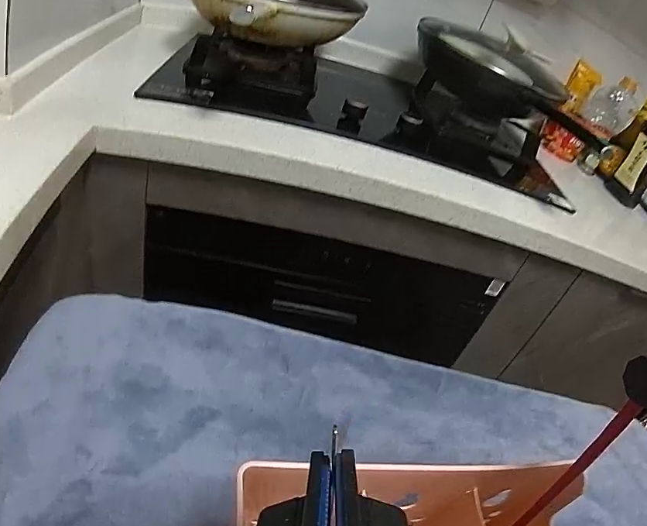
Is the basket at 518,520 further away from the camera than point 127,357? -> no
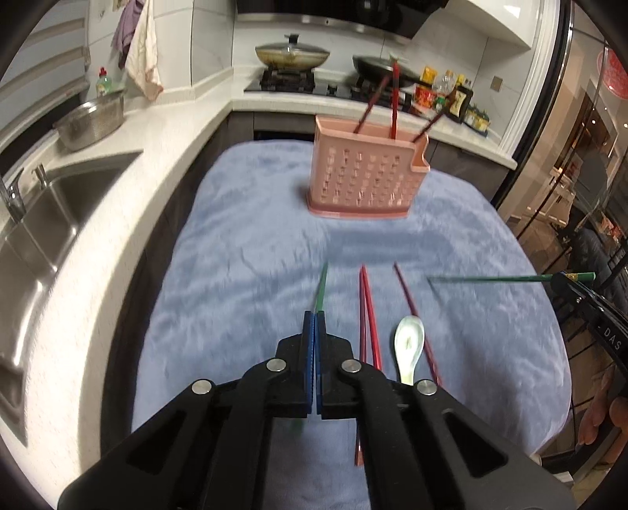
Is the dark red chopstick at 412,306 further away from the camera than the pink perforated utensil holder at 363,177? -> no
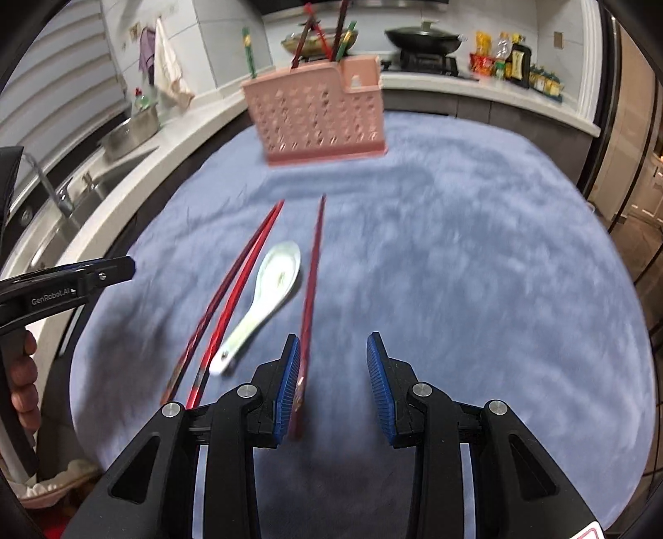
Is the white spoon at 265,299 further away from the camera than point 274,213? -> no
